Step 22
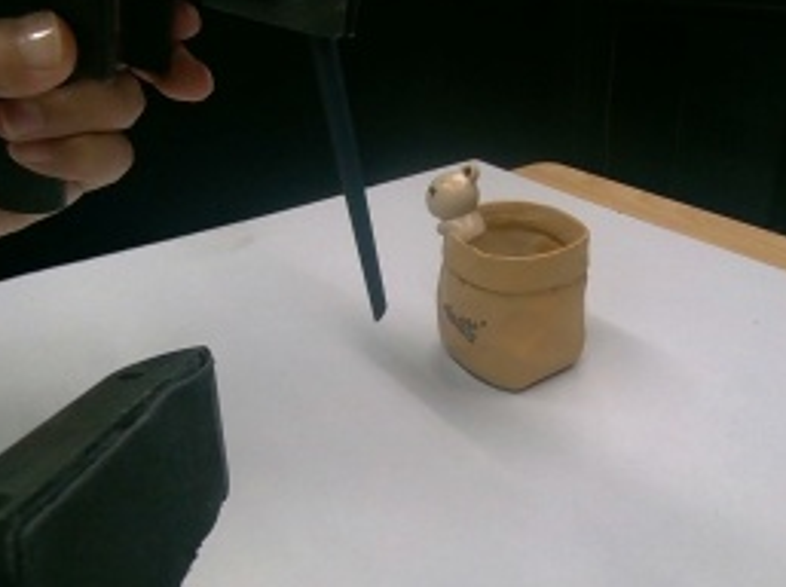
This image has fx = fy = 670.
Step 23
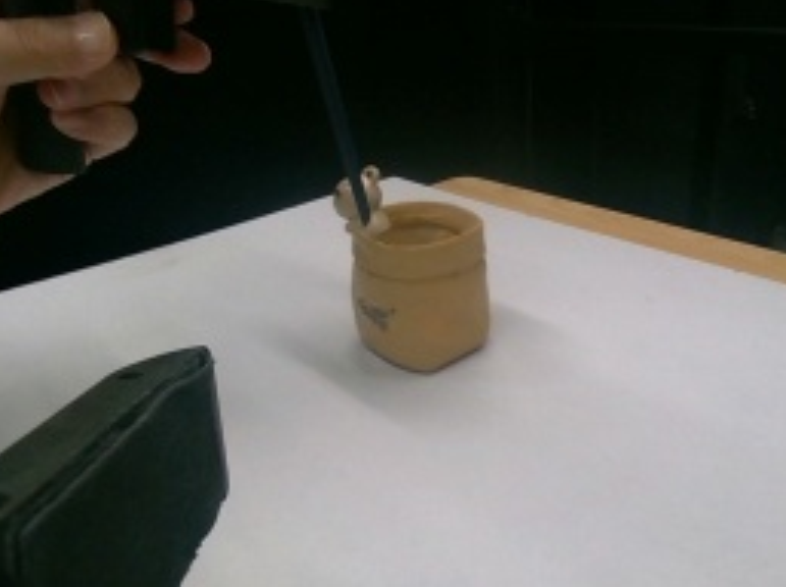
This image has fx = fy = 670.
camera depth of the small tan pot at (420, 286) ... 0.351 meters
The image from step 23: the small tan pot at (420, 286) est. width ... 0.074 meters
